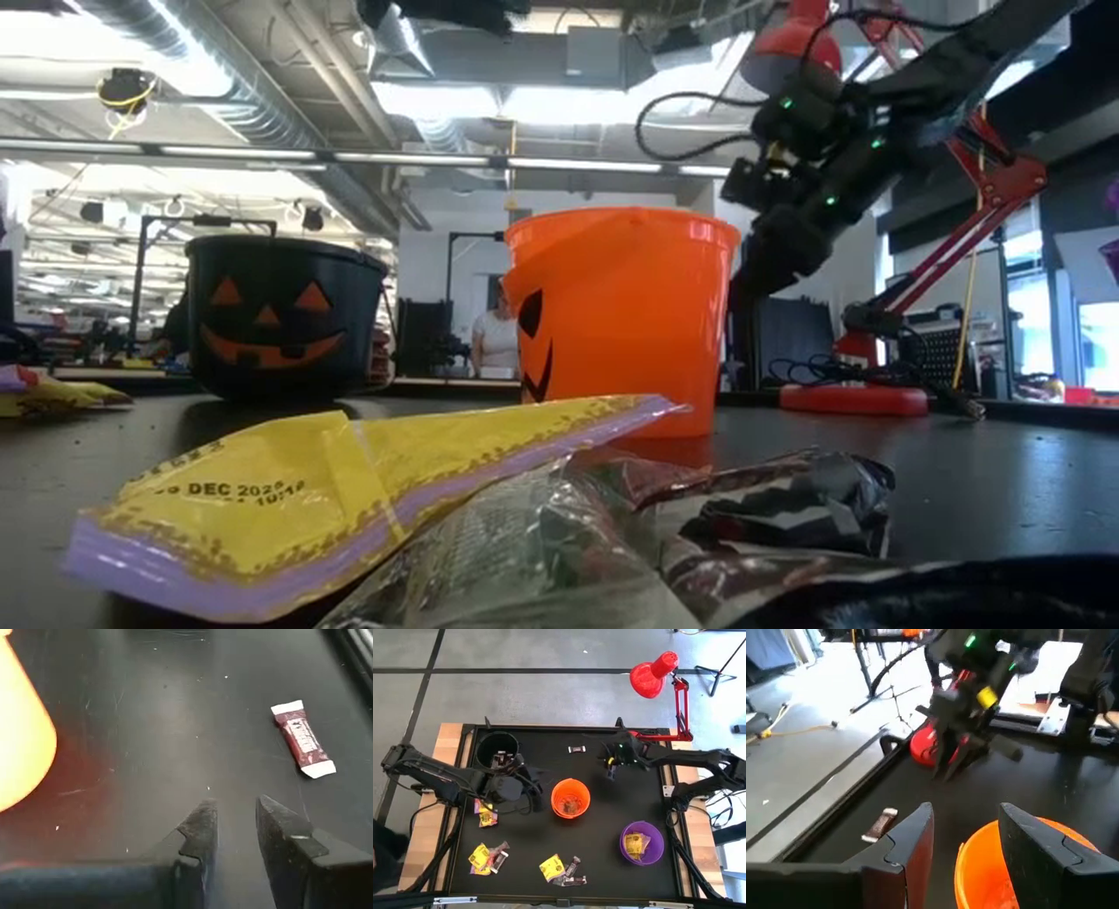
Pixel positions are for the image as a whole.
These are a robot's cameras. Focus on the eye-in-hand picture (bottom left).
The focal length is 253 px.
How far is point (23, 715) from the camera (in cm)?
15.8
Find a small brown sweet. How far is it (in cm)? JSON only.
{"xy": [302, 739], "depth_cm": 23.0}
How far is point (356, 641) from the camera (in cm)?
28.7
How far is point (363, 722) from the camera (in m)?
0.26
